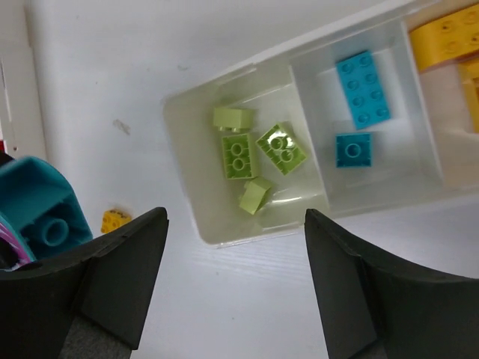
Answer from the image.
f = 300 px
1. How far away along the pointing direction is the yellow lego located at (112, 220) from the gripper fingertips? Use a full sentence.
Only counting the approach direction, the yellow lego located at (112, 220) is forward of the fingertip plane by 12.7 centimetres.
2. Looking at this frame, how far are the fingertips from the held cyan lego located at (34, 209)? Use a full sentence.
The Euclidean distance from the gripper fingertips to the held cyan lego located at (34, 209) is 9.0 centimetres.
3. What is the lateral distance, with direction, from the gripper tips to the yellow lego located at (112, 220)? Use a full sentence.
The side offset from the fingertips to the yellow lego located at (112, 220) works out to 17.5 centimetres to the left.
